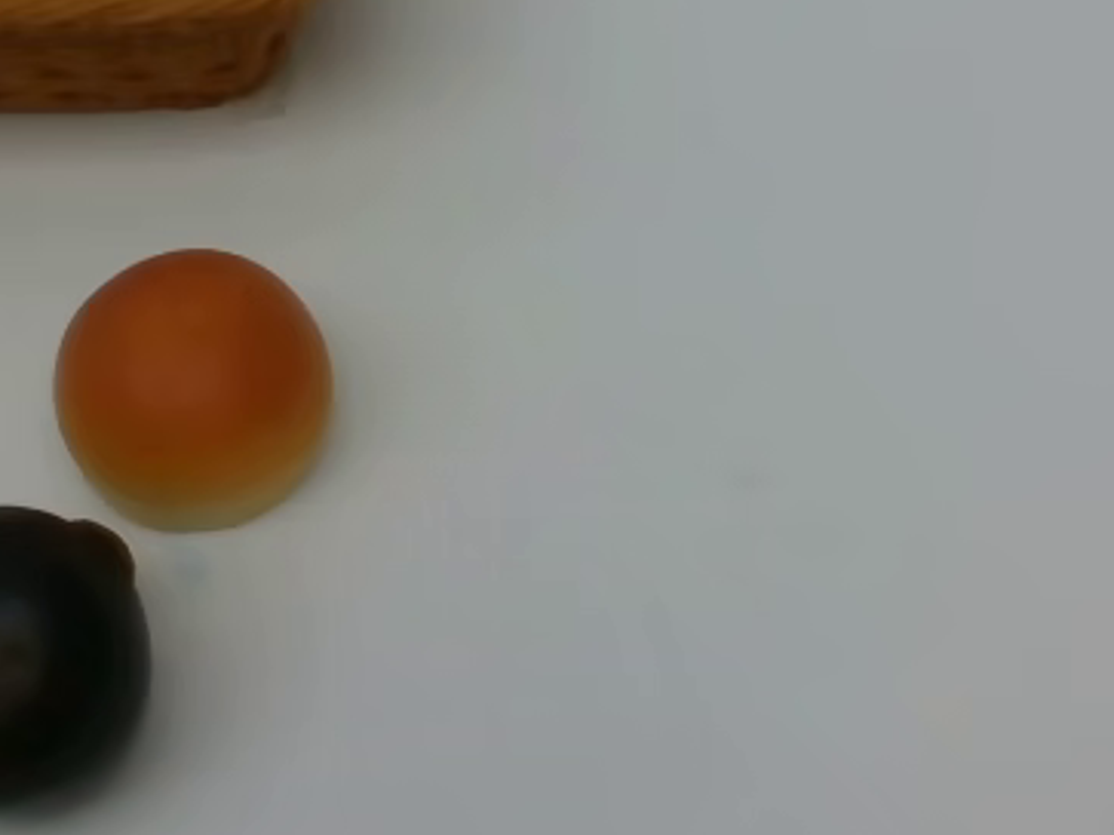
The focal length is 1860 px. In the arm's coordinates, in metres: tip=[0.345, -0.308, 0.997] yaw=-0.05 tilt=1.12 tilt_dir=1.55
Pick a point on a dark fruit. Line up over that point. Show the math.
Dark fruit: pixel (1, 652)
Spot straight below the gripper: below the image
Error right in the image ~ -0.083 m
Error up in the image ~ 0.131 m
Image right, in the arm's axes = (cos(yaw), sin(yaw)) = (cos(-0.05), sin(-0.05)) = (0.999, -0.050)
Image up, in the arm's axes = (-sin(yaw), cos(yaw)) = (0.050, 0.999)
Move = error right * image right + error up * image up = -0.083 * (0.999, -0.050) + 0.131 * (0.050, 0.999) = (-0.076, 0.135) m
Target = tip + move = (0.345, -0.308) + (-0.076, 0.135) = (0.269, -0.173) m
Distance to move = sqrt((-0.076)**2 + 0.135**2) = 0.155 m
Lined up before moving (within 0.02 m)? 0.155 >= 0.02, so no
